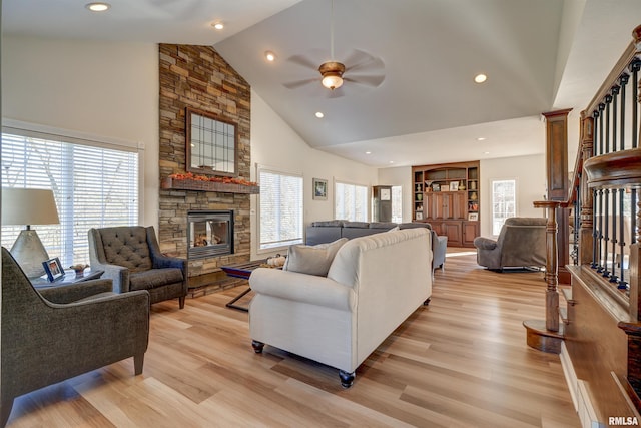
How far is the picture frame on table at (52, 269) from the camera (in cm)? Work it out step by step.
Opposite edges: (50, 259), (56, 279)
Actual span ~ 18.2 cm
Span in pixels = sqrt((56 - 50)**2 + (279 - 259)**2) = 21 px
Focal length ~ 320 px
Depth = focal length * actual span / span in pixels = 320 * 18.2 / 21 = 277.3 cm
